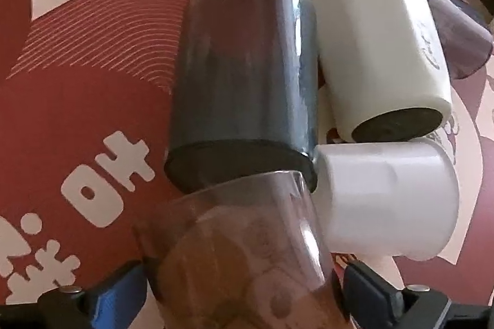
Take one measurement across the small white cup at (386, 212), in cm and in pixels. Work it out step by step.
Real size ~ 5.3 cm
Edges: (382, 143), (389, 256)
Size in pixels = sqrt((389 - 382)**2 + (256 - 143)**2) = 113 px
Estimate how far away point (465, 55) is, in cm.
28.5
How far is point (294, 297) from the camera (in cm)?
11.8
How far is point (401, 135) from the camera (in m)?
0.224
